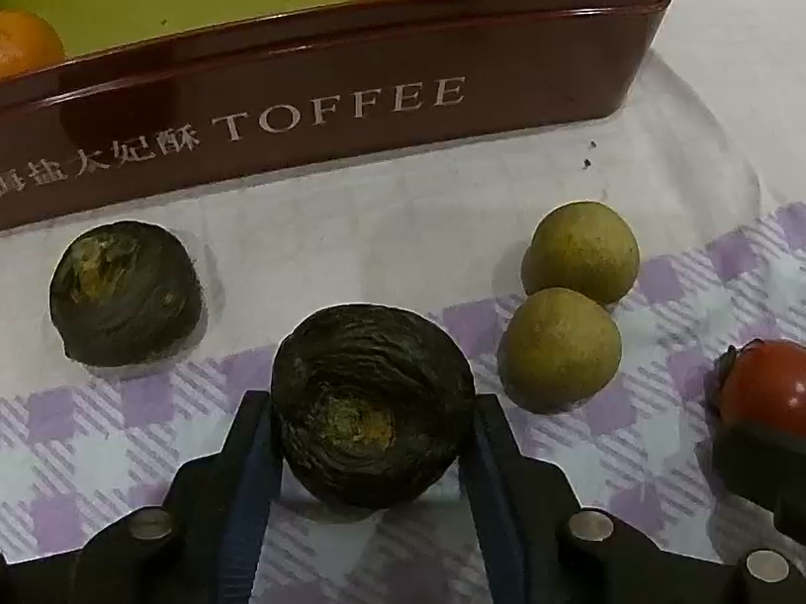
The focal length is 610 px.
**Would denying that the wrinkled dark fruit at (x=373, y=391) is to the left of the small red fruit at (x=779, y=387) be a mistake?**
yes

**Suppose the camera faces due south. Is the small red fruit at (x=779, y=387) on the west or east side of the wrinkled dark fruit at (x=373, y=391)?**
west

